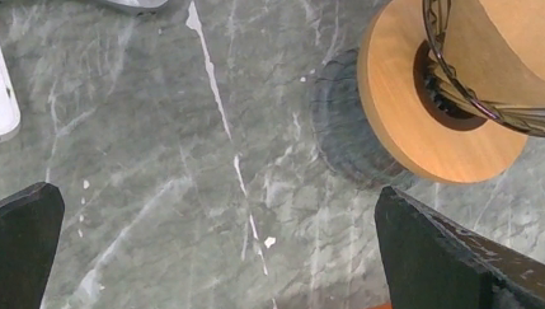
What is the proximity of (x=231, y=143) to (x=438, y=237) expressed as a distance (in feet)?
0.92

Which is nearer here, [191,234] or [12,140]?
[12,140]

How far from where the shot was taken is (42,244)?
0.437 feet

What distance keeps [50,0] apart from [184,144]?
0.420 feet

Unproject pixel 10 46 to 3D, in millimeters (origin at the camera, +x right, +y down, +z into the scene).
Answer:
(-164, -67, 329)

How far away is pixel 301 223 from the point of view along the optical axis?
0.39 metres

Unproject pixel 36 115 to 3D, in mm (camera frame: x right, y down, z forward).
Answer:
(-147, -24, 329)

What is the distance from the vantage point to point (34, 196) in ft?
0.42

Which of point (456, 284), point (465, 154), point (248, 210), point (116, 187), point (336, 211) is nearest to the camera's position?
point (456, 284)

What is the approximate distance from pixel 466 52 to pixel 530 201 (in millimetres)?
284

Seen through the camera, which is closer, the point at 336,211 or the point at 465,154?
the point at 465,154

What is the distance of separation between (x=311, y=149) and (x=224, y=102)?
0.07 m

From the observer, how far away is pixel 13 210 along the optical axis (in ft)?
0.38

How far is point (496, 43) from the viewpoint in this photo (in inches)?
9.09

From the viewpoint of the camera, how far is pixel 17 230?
0.12m

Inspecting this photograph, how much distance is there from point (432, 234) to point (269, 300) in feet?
0.91

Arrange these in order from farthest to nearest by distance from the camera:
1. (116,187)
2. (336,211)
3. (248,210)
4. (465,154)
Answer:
(336,211), (248,210), (116,187), (465,154)

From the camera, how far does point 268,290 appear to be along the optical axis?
14.74 inches

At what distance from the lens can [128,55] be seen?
359 millimetres

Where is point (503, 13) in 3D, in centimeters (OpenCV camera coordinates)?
(9.6, -5.9, 23.2)

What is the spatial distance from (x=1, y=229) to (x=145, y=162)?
0.24m

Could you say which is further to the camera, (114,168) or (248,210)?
(248,210)

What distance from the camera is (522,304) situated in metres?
0.08
